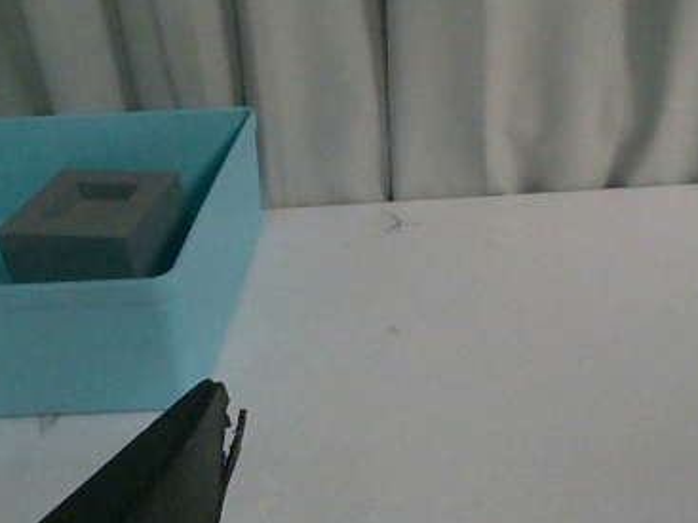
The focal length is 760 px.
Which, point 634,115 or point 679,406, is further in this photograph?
point 634,115

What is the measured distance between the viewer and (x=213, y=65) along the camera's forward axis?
0.595 m

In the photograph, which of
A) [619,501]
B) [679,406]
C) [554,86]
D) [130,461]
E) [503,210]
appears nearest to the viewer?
[130,461]

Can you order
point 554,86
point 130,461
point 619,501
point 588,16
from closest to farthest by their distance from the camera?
1. point 130,461
2. point 619,501
3. point 588,16
4. point 554,86

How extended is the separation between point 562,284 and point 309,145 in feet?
0.788

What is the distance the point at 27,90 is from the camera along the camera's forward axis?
2.090 ft

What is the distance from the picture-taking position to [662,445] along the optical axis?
0.418 meters

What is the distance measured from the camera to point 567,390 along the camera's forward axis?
0.463 meters

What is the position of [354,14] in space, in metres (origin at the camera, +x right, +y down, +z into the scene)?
(0.005, -0.190, 0.574)

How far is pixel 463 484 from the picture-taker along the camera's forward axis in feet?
1.358

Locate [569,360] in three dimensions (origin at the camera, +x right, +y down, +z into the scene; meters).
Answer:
(0.144, 0.065, 0.485)

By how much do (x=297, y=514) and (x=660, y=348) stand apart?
0.833ft

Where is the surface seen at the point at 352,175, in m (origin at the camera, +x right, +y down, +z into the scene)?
(0.004, -0.075, 0.663)

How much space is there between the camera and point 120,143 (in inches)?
24.17

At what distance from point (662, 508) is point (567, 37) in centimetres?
36.1

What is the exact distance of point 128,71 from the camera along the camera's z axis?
2.032ft

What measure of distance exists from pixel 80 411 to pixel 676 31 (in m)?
0.501

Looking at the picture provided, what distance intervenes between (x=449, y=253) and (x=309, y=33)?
203mm

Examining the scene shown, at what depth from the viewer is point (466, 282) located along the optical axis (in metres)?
0.565

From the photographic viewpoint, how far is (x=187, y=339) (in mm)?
457

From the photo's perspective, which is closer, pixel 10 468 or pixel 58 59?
pixel 10 468

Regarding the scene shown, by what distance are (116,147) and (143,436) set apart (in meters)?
0.560
